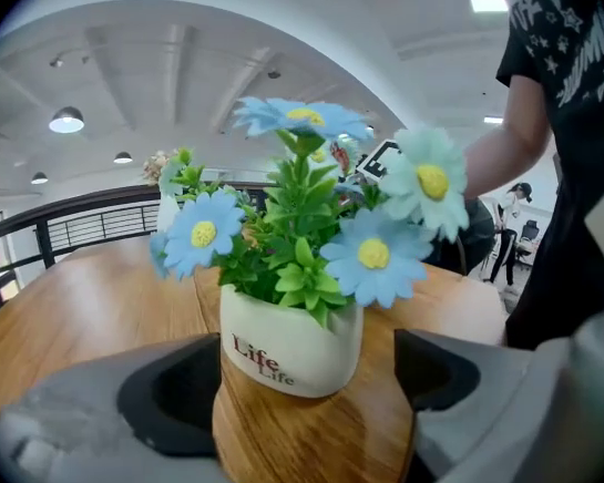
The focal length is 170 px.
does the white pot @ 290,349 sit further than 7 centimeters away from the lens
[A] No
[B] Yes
B
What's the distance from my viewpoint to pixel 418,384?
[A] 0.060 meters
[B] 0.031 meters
A
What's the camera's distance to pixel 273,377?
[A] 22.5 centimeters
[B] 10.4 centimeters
B
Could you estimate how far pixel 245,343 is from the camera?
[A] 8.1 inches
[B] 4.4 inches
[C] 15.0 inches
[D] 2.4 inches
B
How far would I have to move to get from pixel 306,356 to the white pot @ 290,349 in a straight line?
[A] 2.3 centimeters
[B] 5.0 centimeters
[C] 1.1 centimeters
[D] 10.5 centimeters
C
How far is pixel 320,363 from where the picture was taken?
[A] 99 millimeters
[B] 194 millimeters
A
